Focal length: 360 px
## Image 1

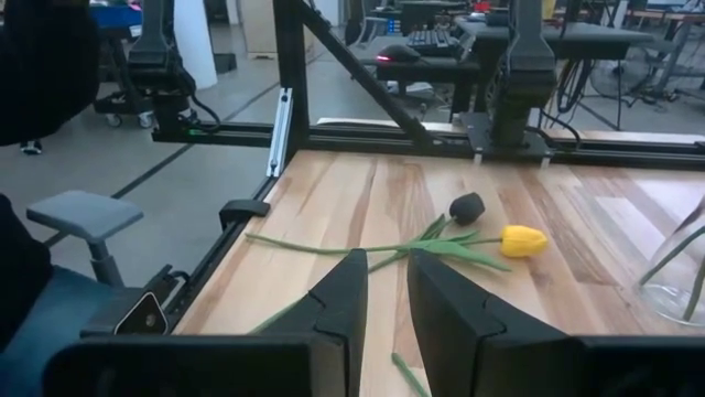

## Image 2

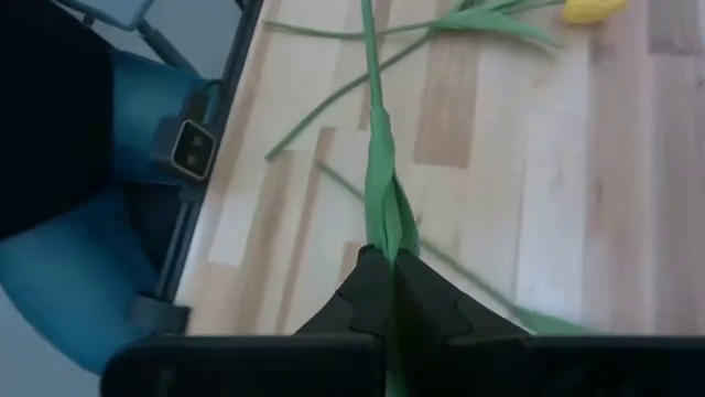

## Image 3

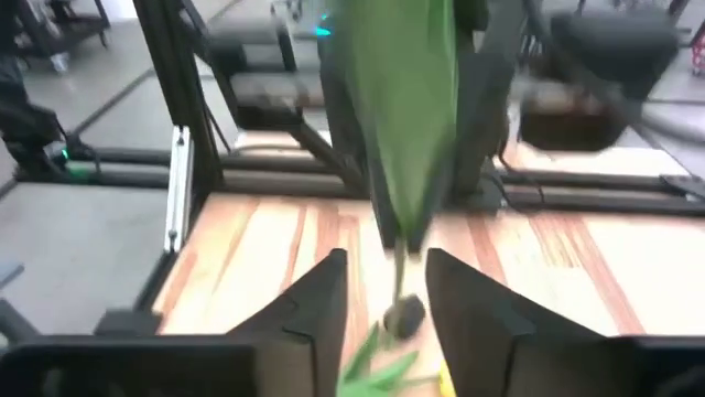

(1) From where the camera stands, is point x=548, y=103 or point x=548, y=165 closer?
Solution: point x=548, y=103
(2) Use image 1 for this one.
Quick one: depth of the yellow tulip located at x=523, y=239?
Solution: roughly 367 millimetres
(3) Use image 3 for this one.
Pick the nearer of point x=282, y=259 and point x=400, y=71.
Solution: point x=400, y=71
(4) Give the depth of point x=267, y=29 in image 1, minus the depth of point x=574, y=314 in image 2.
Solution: 4880 millimetres
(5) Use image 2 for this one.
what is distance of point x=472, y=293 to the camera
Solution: roughly 265 millimetres
